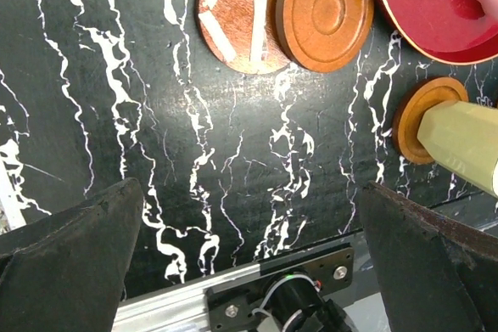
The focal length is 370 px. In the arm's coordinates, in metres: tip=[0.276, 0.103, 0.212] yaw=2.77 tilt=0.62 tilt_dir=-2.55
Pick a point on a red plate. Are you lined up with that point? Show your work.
Red plate: at (435, 14)
Spot straight below the gripper: (165, 84)
Offset right in the image ≈ 0.292 m
Offset up in the image ≈ 0.056 m
Image right, in the arm's axes = (cos(yaw), sin(yaw)) = (cos(2.77), sin(2.77)) = (-0.932, 0.363)
Image up, in the arm's axes = (-sin(yaw), cos(yaw)) = (-0.363, -0.932)
Move = offset right × image right + offset up × image up = 0.292 × (-0.932, 0.363) + 0.056 × (-0.363, -0.932) = (-0.292, 0.054) m
New position = tip + move = (0.276, 0.103) + (-0.292, 0.054) = (-0.016, 0.157) m
Length of the move = √((-0.292)² + 0.054²) = 0.297 m
Lined up (within 0.02 m)? 0.297 ≥ 0.02, so no
